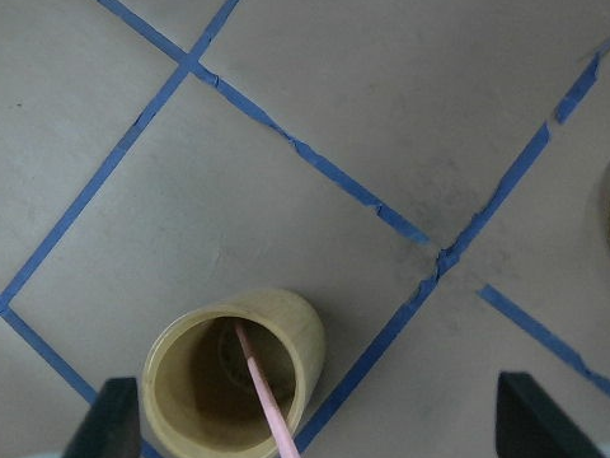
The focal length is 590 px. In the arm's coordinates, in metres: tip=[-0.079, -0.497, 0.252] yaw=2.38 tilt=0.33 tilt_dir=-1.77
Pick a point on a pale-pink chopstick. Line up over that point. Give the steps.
Pale-pink chopstick: at (275, 417)
Spot straight below the gripper: (357, 328)
Gap right in the picture ≈ -0.036 m
Gap up in the picture ≈ -0.035 m
Picture right, in the arm's axes = (cos(yaw), sin(yaw)) = (cos(2.38), sin(2.38)) = (-0.724, 0.690)
Picture up, in the arm's axes = (-sin(yaw), cos(yaw)) = (-0.690, -0.724)
Move = gap right · picture right + gap up · picture up = -0.036 · (-0.724, 0.690) + (-0.035) · (-0.690, -0.724) = (0.050, 0.001) m
Target = tip + move = (-0.079, -0.497) + (0.050, 0.001) = (-0.029, -0.496) m
Length of the move = √(0.050² + 0.001²) = 0.050 m
Lined up already (within 0.02 m)? 0.050 ≥ 0.02, so no
